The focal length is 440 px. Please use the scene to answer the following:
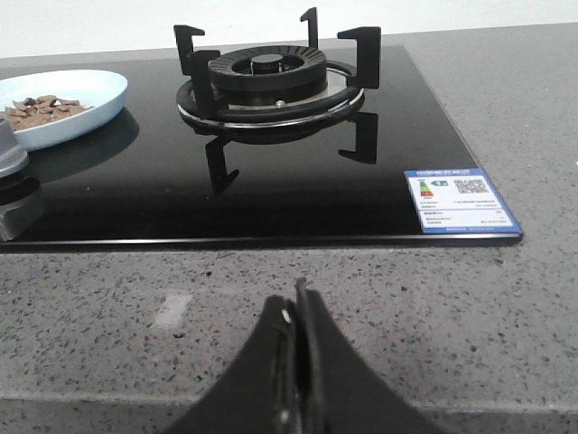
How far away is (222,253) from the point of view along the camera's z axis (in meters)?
0.231

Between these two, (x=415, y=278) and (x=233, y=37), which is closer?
(x=415, y=278)

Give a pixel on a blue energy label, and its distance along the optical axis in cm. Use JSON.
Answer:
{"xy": [460, 202], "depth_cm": 24.3}

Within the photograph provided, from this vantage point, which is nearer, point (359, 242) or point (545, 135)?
point (359, 242)

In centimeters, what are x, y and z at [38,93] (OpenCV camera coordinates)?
(-25.5, -11.6, 46.2)

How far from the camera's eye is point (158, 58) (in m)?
0.633

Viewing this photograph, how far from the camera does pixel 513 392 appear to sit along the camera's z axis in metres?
0.153

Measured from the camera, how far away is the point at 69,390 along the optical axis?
0.166m

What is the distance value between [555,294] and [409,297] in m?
0.061

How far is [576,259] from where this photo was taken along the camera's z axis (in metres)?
0.208

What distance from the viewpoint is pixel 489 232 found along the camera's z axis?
21.8 cm

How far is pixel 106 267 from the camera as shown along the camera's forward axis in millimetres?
228

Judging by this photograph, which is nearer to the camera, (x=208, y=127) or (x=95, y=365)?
(x=95, y=365)

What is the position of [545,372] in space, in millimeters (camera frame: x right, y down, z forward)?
(92, 59, 159)

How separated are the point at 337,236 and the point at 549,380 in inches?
4.19

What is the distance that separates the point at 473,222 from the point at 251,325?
123 mm

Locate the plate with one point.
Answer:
[91,100]

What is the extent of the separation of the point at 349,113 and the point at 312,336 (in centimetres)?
30.9

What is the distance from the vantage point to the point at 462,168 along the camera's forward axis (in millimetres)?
275
